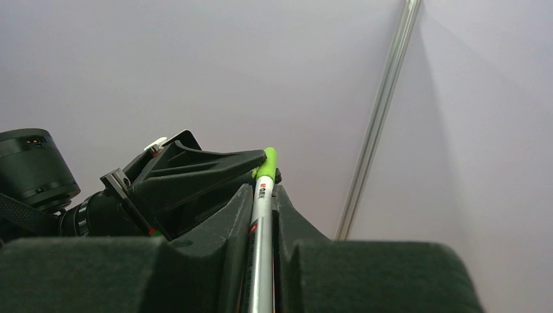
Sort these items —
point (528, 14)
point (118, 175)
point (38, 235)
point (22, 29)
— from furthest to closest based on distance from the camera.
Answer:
point (528, 14), point (22, 29), point (38, 235), point (118, 175)

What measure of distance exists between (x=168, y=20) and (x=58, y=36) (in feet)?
0.616

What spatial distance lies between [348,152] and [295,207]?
229mm

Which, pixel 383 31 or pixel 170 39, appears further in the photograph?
pixel 383 31

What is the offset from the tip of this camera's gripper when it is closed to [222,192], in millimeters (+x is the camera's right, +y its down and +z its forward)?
(-28, 6, 39)

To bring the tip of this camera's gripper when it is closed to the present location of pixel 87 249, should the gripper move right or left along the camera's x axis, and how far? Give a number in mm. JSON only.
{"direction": "left", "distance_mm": 18}

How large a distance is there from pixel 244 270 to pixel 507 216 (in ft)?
2.208

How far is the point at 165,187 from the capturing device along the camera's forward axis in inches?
6.62

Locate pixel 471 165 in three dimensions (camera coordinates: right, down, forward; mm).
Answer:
(444, 25, 625)

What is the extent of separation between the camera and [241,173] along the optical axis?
17.2cm

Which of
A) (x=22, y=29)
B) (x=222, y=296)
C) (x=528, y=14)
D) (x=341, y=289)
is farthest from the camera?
(x=528, y=14)

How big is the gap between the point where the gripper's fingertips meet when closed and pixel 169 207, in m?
0.063

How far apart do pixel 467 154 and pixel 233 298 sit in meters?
0.726

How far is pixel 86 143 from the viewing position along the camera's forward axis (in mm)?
529

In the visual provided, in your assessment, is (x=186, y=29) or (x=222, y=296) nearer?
(x=222, y=296)

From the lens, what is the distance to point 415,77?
0.779m

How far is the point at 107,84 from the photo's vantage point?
0.524 m

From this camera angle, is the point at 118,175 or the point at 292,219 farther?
the point at 118,175

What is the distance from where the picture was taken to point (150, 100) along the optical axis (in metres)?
0.563

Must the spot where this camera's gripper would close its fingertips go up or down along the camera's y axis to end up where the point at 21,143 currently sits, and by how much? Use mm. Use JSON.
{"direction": "up", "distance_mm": 28}

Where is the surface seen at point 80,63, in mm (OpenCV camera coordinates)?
(-348, -164, 500)

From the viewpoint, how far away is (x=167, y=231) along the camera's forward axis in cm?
17.8

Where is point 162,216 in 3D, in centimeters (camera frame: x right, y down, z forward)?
(-7.0, 3.9, 17.6)

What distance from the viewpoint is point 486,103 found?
0.616m

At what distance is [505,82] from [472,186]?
0.759 ft

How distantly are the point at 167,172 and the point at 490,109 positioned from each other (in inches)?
27.49

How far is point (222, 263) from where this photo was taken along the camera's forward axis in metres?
0.067
